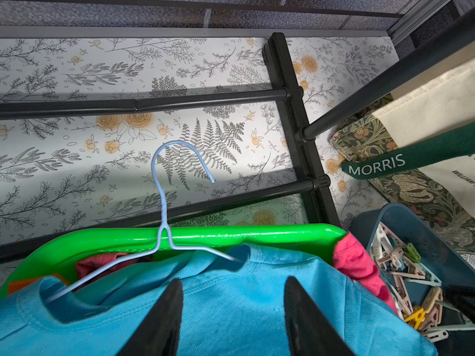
The approach-axis offset between the TCP and the blue t-shirt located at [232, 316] is 0.064 metres.
The approach-axis offset between the TCP and the dark green strap located at [404, 159] is 0.244 metres.
The approach-axis offset between the TCP and the green basket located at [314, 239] is 0.131 metres.
The lateral offset of the blue t-shirt from the gripper fingertips is 0.002 metres right.
